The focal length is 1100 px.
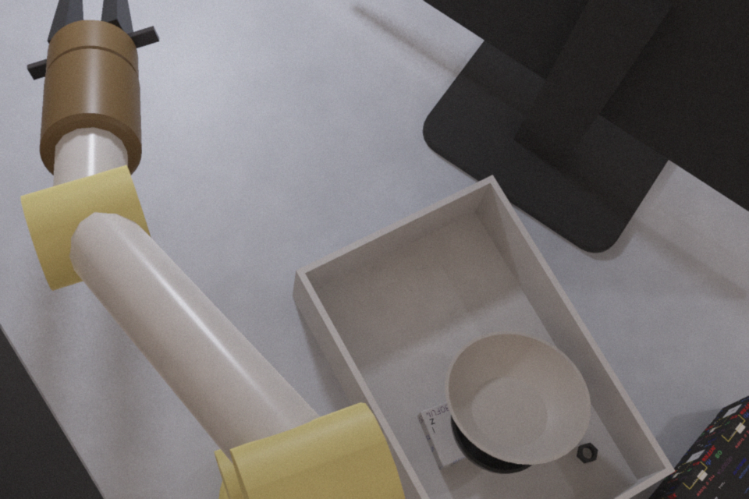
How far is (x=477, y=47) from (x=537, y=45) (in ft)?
0.493

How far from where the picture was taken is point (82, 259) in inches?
25.49

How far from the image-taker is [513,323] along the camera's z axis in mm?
1023

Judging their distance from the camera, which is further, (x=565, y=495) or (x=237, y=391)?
(x=565, y=495)

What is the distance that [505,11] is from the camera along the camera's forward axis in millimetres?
964

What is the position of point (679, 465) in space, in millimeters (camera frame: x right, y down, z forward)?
(272, 193, 980)

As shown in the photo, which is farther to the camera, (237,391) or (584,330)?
(584,330)

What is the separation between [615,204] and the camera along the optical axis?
106.8 centimetres

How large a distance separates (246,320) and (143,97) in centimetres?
24.5

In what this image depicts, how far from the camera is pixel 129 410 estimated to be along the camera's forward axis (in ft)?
3.149

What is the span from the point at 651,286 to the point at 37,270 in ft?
1.878

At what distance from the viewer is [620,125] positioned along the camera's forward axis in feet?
3.284

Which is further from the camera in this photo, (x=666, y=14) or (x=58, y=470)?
(x=58, y=470)

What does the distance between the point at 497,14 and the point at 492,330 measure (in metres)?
0.287

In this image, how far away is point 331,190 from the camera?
1050 millimetres

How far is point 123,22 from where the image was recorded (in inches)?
32.42

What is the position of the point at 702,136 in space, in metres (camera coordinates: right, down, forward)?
(0.281, -0.097, 0.942)
